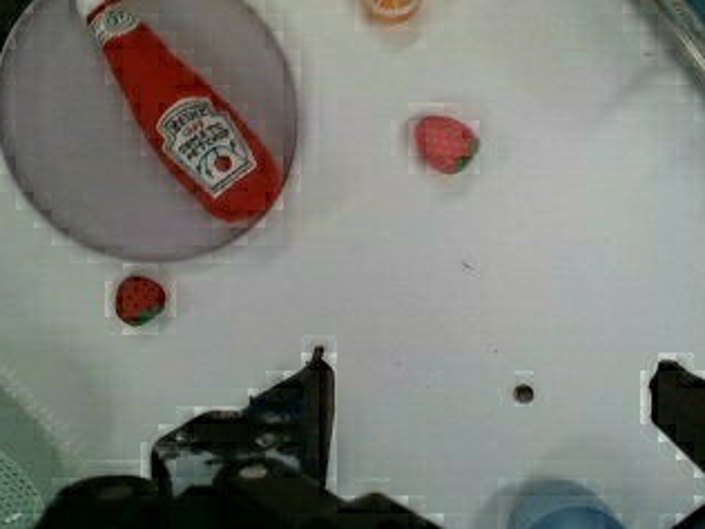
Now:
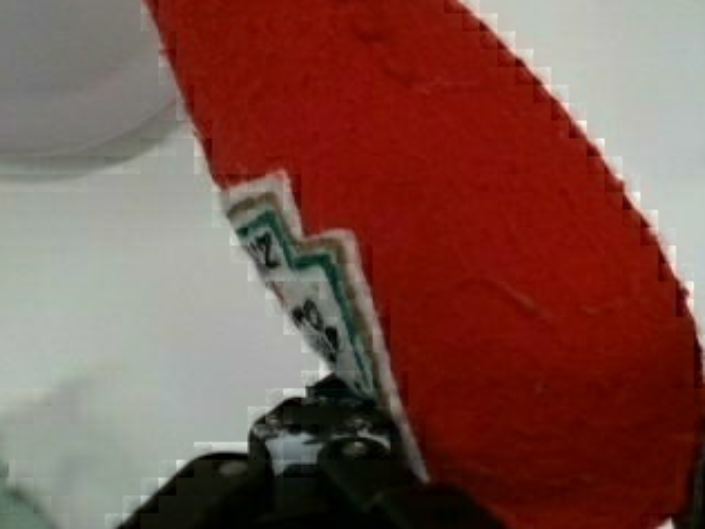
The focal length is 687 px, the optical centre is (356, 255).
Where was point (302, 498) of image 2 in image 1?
on the gripper
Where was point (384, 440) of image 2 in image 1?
on the gripper
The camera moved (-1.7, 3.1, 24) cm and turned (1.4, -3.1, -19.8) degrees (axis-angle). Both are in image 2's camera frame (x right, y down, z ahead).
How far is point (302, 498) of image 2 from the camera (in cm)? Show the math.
In image 1: it moves with the camera, so can't triangulate
Depth ≈ 10.5 cm
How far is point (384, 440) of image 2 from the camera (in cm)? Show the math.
In image 1: it moves with the camera, so can't triangulate
Depth ≈ 11.4 cm
